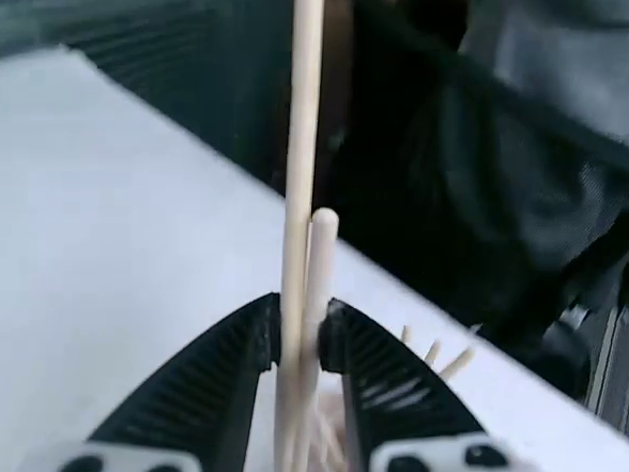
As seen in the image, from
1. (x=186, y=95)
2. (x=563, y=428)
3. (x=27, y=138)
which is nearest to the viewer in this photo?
(x=563, y=428)

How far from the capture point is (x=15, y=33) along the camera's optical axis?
26.12 inches

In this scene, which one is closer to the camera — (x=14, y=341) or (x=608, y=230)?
(x=14, y=341)

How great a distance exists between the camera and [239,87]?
1099mm

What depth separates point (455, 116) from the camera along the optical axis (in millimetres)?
578

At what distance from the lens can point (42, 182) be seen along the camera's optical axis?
0.517 metres

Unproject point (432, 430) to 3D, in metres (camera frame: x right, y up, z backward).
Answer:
(0.021, -0.034, -0.085)

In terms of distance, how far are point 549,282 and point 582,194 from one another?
0.154 meters

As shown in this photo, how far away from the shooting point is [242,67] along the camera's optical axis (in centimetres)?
107.4

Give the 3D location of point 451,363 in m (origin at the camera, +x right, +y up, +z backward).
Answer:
(0.126, -0.116, -0.447)

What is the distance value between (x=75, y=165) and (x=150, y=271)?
17.6 cm

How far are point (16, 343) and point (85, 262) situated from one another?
0.303ft

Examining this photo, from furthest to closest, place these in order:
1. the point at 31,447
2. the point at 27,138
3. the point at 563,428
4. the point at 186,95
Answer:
1. the point at 186,95
2. the point at 27,138
3. the point at 563,428
4. the point at 31,447

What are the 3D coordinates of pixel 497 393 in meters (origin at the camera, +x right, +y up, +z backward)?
(0.165, -0.141, -0.440)

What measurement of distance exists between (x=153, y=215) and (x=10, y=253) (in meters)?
0.132

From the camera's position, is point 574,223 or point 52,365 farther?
point 574,223

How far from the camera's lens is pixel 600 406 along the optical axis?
4.186 ft

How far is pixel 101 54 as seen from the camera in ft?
2.601

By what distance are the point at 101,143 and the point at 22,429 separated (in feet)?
1.105

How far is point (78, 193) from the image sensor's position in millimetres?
515

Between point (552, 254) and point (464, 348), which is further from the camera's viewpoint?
point (552, 254)

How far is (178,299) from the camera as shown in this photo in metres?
0.448

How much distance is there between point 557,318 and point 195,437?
26.95 inches
